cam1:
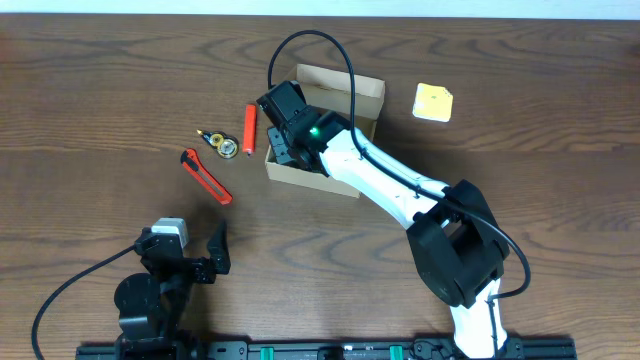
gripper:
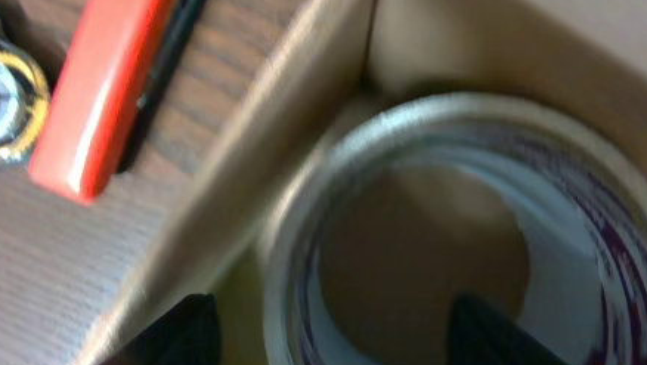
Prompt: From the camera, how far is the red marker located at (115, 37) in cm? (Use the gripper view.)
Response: 14 centimeters

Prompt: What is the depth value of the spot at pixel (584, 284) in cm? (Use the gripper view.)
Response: 14 centimeters

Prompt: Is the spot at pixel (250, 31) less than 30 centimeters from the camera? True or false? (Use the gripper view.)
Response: true

